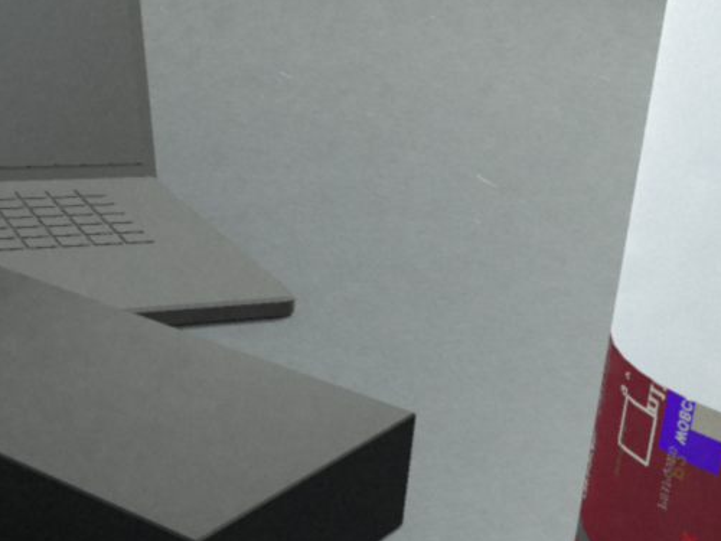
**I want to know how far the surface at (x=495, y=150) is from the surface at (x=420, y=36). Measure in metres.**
Approx. 0.584 m

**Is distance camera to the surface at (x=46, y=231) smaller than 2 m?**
Yes

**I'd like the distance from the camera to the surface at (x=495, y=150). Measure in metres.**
Approx. 1.165 m

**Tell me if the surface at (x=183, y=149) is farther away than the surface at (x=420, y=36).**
No

